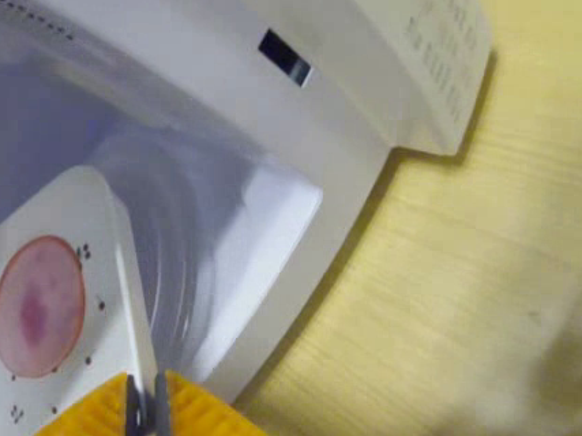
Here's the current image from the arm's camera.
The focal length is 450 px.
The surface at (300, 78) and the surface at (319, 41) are 1.9 cm apart.
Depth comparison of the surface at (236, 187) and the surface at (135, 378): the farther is the surface at (236, 187).
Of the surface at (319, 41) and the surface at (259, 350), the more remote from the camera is the surface at (259, 350).
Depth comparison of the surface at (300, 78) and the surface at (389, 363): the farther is the surface at (389, 363).
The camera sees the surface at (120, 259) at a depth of 15.4 cm.
